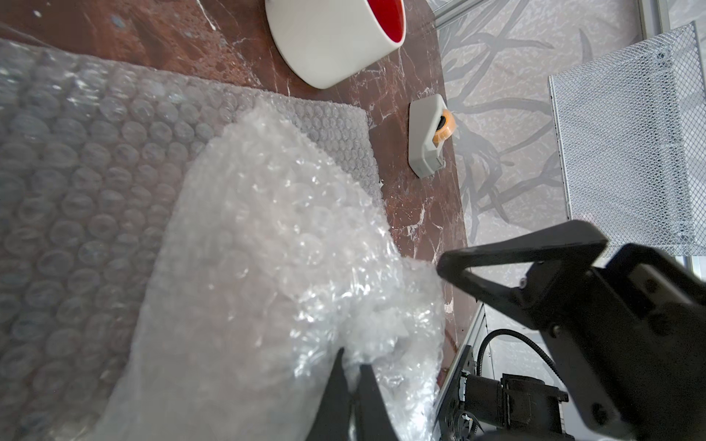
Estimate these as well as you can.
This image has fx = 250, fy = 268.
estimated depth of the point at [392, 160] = 13.5 inches
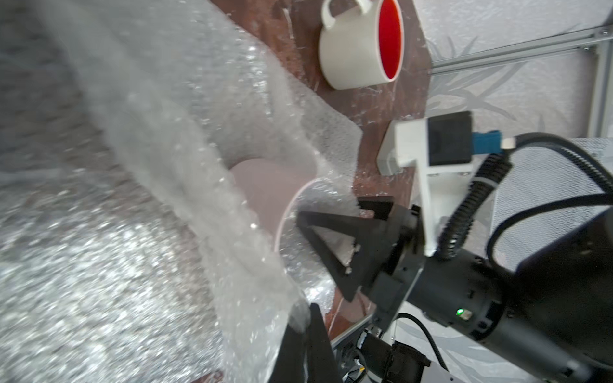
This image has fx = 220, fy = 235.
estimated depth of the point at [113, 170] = 5.7 inches
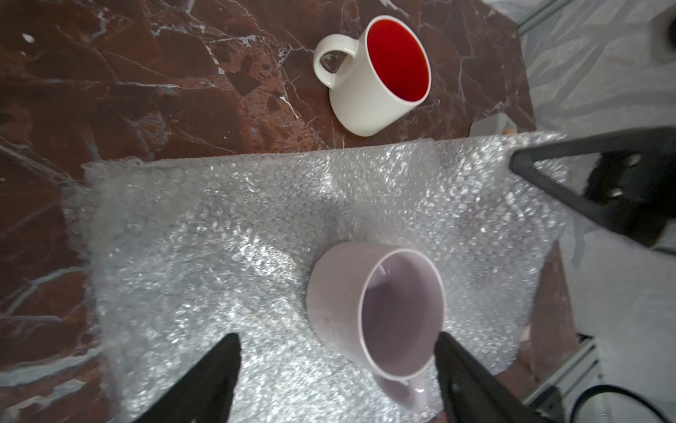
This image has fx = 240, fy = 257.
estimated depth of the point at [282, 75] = 10.1 inches
